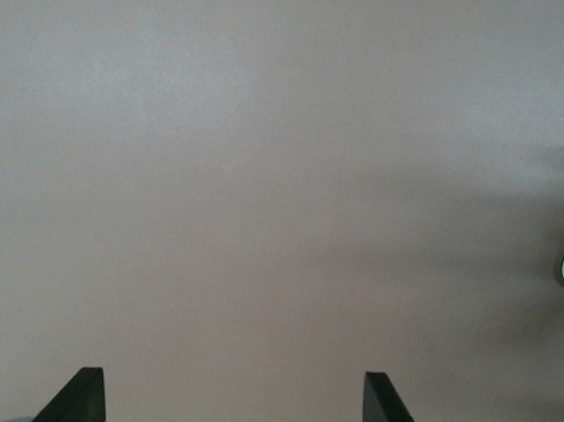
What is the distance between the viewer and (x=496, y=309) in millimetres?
613

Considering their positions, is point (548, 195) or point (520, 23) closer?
point (520, 23)

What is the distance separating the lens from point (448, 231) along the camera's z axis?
59.6 centimetres

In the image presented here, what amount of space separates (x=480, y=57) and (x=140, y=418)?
69.9 centimetres

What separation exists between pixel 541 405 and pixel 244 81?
62.1cm

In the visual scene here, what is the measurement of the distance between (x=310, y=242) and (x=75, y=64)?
388mm

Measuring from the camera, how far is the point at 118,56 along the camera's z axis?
22.17 inches

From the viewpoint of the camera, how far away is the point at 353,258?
60.5 centimetres

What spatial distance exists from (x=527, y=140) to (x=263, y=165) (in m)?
0.34

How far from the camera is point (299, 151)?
1.905 feet

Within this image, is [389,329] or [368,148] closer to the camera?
[368,148]

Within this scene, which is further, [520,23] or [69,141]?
[69,141]

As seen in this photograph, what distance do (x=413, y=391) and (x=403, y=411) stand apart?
1.900ft

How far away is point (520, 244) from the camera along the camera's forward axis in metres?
0.60

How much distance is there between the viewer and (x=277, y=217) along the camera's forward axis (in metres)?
0.60

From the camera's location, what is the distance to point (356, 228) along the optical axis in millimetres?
597

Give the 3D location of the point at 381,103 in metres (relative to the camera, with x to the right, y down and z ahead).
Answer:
(0.126, -0.135, 0.568)

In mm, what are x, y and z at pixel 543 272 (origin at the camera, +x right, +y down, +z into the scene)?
(352, 84, 603)

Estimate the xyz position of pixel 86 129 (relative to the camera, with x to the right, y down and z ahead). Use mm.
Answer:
(-262, -109, 582)

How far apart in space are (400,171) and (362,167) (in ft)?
0.16

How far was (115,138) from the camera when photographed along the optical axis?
58.3 centimetres
